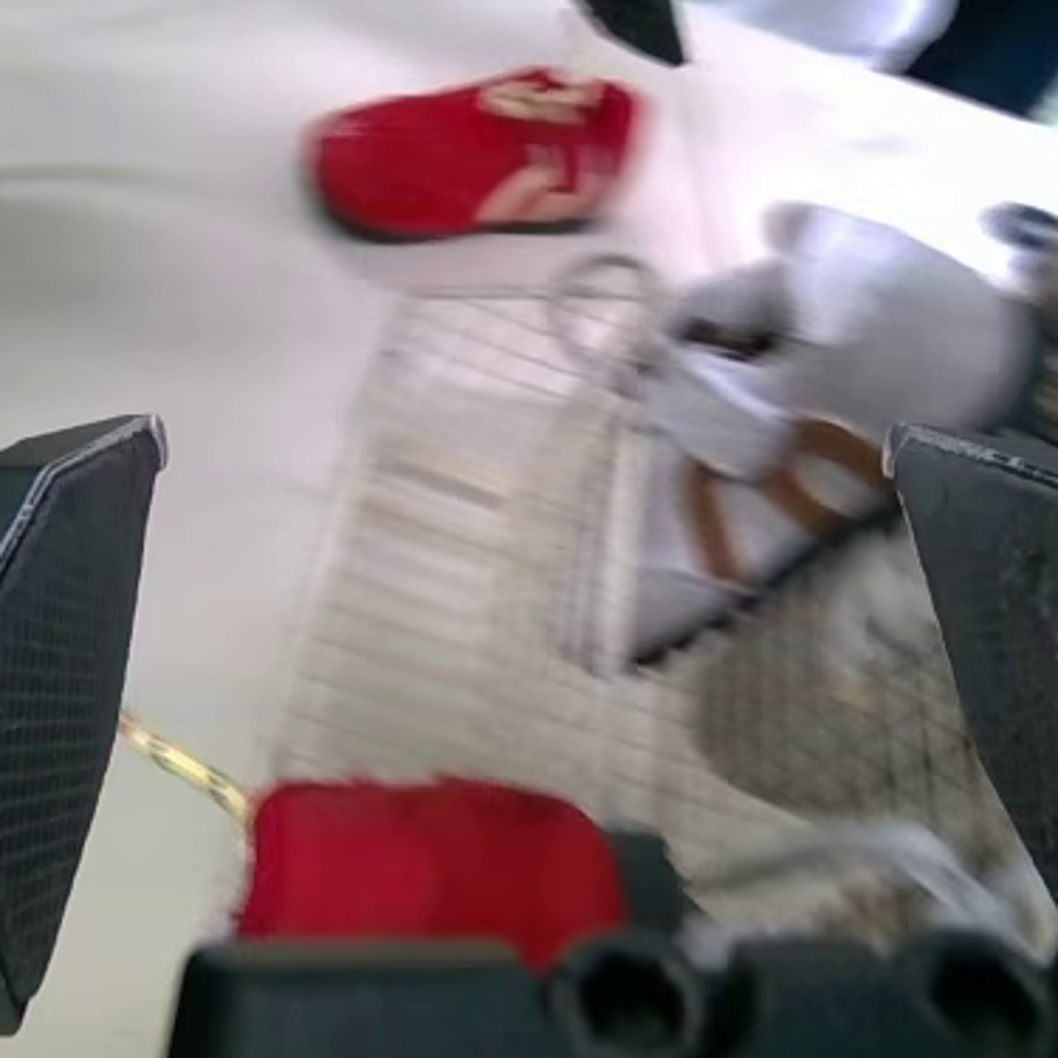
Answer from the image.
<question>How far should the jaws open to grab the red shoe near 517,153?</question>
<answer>roughly 5.9 cm</answer>
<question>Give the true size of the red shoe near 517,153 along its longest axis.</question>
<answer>roughly 13.9 cm</answer>
